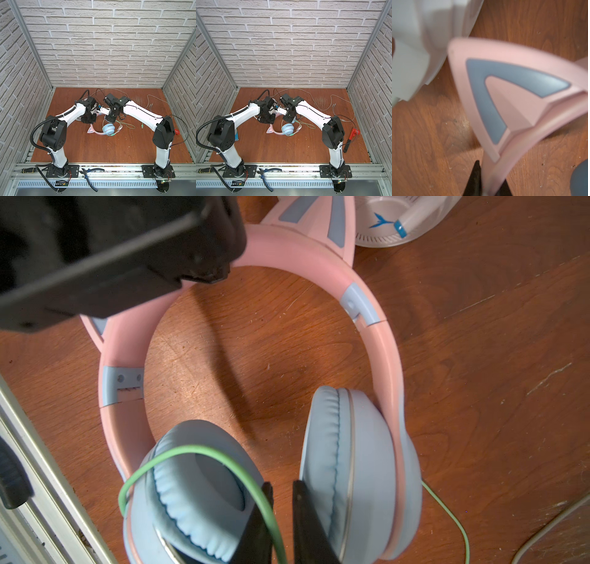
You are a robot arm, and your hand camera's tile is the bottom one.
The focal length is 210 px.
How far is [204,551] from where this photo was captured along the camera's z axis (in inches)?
3.39

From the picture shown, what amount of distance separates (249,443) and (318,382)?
98 millimetres

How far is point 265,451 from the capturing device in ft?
0.746

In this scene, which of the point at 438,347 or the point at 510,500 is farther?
the point at 510,500

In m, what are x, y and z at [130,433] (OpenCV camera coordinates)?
(-0.097, 0.035, 0.132)

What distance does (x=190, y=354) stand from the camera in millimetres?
212

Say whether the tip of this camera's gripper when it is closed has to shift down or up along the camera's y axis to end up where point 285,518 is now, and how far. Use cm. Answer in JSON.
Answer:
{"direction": "down", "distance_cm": 10.4}

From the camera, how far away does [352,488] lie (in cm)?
9.0

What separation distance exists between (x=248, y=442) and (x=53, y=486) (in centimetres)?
22.7

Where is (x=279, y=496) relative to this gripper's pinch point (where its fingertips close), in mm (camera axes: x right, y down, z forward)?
(-2, 79, 141)

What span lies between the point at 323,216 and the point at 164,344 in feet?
0.591

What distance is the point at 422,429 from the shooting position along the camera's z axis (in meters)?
0.224

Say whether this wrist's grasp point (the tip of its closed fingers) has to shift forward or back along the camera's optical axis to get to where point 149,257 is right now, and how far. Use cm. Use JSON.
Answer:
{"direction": "back", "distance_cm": 4.4}

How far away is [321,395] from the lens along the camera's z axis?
0.112 m

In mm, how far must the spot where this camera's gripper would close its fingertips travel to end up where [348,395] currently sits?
57

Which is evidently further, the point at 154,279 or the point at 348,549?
the point at 348,549

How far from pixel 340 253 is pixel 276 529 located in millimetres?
118

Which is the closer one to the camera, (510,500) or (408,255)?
(408,255)

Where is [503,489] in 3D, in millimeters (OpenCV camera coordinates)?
(252, 121, 235)

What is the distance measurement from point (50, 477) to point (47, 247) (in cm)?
30.8

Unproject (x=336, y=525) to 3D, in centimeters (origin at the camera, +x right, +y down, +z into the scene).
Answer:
(2.3, 6.0, 8.8)

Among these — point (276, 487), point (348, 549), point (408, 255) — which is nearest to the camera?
point (348, 549)

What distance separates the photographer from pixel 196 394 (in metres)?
0.218

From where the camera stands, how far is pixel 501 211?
19.3 centimetres

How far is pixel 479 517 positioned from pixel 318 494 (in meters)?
0.283

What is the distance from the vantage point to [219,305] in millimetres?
205

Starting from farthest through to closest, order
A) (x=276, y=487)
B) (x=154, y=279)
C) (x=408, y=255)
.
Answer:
(x=276, y=487)
(x=408, y=255)
(x=154, y=279)
